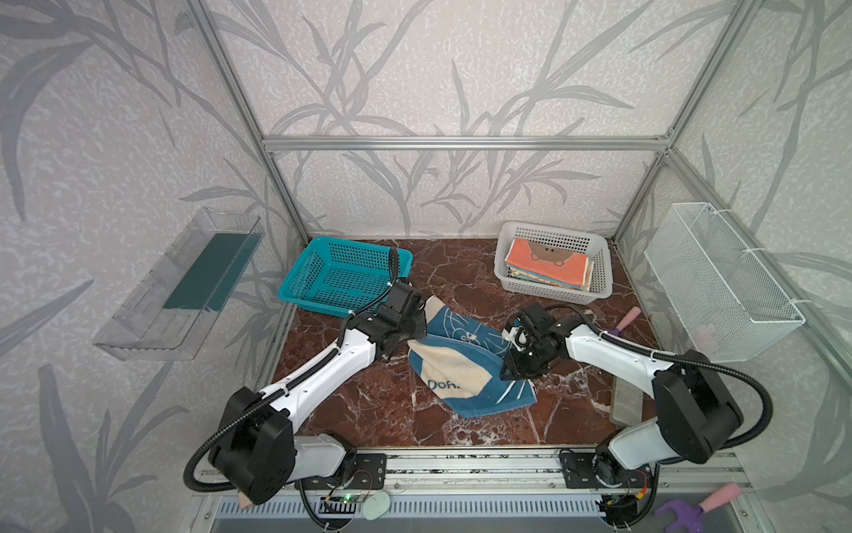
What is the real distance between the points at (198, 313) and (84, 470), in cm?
28.2
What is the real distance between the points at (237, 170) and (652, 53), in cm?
112.4
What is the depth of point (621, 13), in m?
0.752
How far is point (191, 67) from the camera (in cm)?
73.2
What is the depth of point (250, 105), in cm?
88.8
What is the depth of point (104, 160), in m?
0.543
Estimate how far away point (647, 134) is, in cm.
97.0
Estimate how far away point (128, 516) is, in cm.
59.0
